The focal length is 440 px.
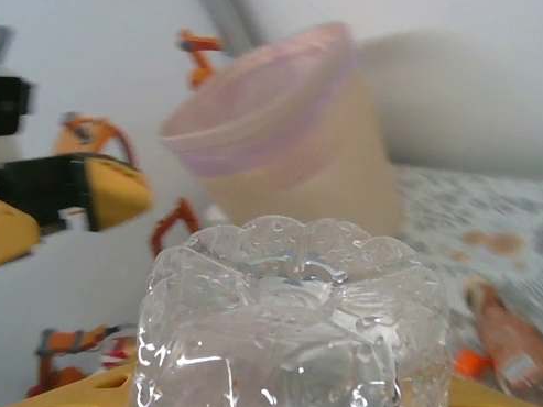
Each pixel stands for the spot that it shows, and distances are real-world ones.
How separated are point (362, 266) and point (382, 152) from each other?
21.27 inches

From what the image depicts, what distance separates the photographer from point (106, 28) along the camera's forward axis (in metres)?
0.759

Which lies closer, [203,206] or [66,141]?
[66,141]

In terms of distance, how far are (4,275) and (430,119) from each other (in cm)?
76.5

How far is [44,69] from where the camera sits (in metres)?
0.712

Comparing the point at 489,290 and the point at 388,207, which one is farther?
the point at 388,207

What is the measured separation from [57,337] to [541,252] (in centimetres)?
78.7

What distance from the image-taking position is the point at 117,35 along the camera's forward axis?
30.39 inches

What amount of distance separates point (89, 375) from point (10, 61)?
0.580 m

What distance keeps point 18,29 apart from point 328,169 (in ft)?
1.803

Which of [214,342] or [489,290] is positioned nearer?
[214,342]

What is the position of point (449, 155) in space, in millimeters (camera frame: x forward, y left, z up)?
(768, -314, 84)

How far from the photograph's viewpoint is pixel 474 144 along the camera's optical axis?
71.5 centimetres

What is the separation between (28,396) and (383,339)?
897mm

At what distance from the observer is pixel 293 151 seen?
1.505 feet

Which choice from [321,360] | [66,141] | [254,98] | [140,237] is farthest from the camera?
[140,237]

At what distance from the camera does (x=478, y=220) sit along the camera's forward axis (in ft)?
1.997

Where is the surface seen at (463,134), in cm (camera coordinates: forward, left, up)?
(72.0, -31.6, 11.3)

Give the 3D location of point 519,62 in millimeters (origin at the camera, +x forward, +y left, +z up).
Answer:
(581, -328, 187)

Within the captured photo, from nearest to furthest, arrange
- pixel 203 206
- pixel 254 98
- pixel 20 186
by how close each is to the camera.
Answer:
pixel 20 186, pixel 254 98, pixel 203 206

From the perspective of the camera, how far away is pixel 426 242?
24.45 inches

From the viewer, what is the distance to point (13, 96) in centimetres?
29.3

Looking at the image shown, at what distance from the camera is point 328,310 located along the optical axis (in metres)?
0.070
